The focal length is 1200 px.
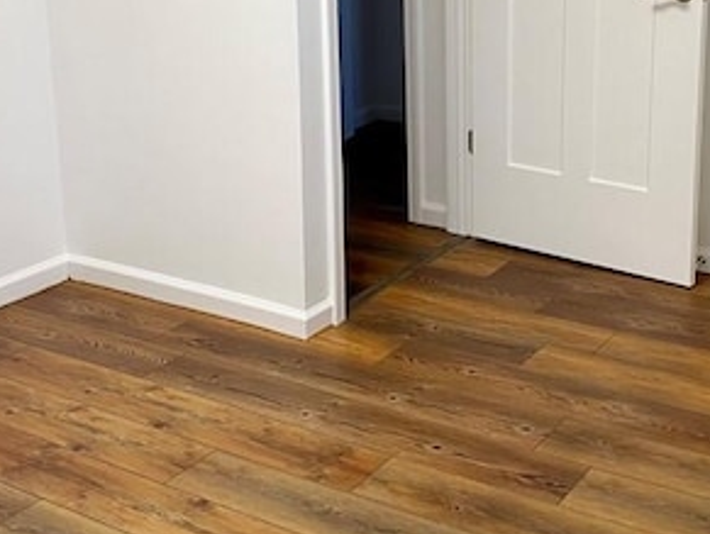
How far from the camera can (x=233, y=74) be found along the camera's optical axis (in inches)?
131

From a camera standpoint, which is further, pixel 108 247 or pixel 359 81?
pixel 359 81

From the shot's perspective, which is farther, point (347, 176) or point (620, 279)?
point (347, 176)

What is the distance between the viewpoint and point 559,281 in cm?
378

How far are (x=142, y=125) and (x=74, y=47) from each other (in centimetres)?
33

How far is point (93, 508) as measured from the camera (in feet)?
8.77

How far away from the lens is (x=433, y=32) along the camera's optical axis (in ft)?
13.4

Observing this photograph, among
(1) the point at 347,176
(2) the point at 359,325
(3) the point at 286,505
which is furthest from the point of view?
(1) the point at 347,176

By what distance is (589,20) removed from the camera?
11.8ft

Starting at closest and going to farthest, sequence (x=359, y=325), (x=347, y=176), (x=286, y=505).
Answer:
(x=286, y=505) < (x=359, y=325) < (x=347, y=176)

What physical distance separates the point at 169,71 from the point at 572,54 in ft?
4.06

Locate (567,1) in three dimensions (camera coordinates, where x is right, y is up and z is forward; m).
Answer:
(0.66, 0.82, 3.63)

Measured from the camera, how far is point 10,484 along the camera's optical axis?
2.78 m

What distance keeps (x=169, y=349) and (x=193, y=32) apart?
89 centimetres

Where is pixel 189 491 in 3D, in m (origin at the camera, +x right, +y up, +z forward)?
(-0.36, -0.49, 2.72)

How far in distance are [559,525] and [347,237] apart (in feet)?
6.14

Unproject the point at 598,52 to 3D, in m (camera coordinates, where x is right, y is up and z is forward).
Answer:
(0.75, 0.66, 3.61)

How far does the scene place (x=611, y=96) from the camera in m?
3.63

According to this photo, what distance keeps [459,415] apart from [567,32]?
1.34m

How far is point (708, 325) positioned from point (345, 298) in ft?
3.45

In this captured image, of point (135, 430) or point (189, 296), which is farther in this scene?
point (189, 296)

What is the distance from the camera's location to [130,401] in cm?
314

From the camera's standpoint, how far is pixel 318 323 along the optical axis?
348 cm
